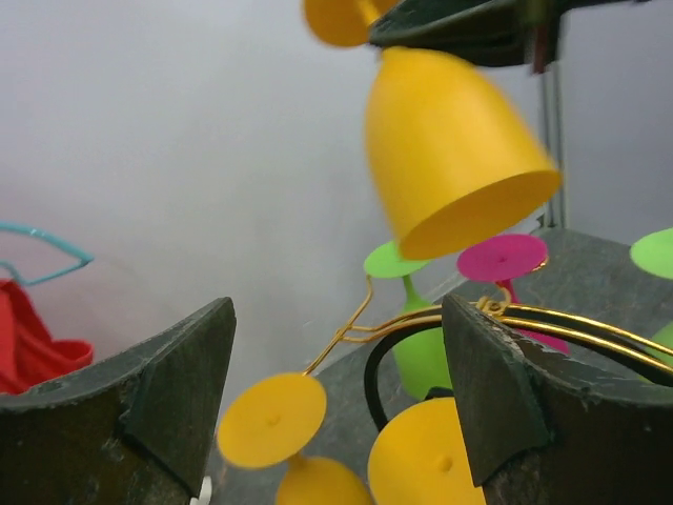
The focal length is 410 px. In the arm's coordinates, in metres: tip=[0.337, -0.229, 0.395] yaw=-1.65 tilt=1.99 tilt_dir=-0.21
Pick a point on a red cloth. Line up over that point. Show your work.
Red cloth: pixel (34, 358)
Where the gripper would land: (400, 486)
Offset right in the image ≈ -0.306 m
Offset up in the image ≈ 0.163 m
Image right, in the arm's axes = (cos(yaw), sin(yaw)) = (cos(-1.65), sin(-1.65)) = (-0.079, -0.997)
Image up, in the arm's axes = (-sin(yaw), cos(yaw)) = (0.997, -0.079)
Move = offset right · image right + offset up · image up = -0.306 · (-0.079, -0.997) + 0.163 · (0.997, -0.079) = (0.187, 0.292) m
New position = tip + move = (0.337, -0.229) + (0.187, 0.292) = (0.524, 0.063) m
Length of the move = √(0.187² + 0.292²) = 0.347 m
Lined up already (within 0.02 m)? 0.347 ≥ 0.02, so no
